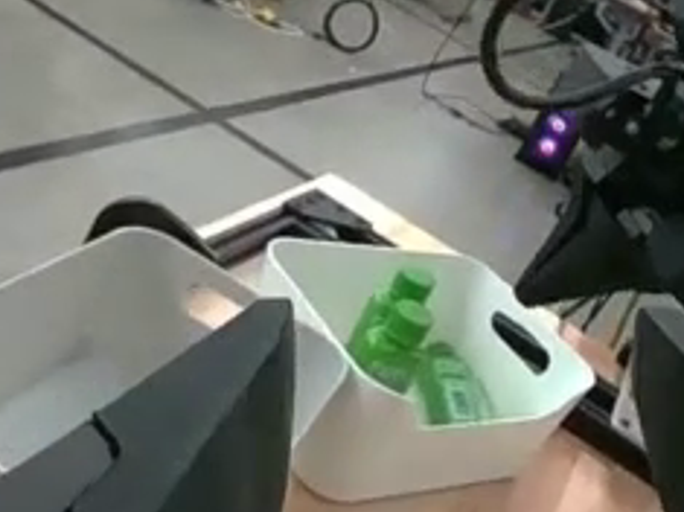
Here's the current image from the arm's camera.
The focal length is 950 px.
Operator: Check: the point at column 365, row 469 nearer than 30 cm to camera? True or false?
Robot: false
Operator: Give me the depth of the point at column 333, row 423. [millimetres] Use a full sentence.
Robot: The point at column 333, row 423 sits 494 mm from the camera.
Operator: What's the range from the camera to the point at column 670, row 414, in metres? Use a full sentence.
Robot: From the viewpoint of this photo, the point at column 670, row 414 is 0.095 m away.
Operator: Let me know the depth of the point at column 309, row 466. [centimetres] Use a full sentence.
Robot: Looking through the camera, the point at column 309, row 466 is about 51.1 cm away.
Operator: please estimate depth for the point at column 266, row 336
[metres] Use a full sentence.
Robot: Looking through the camera, the point at column 266, row 336 is about 0.096 m away.
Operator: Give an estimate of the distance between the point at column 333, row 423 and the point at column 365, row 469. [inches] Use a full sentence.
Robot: The straight-line distance between the point at column 333, row 423 and the point at column 365, row 469 is 1.3 in.
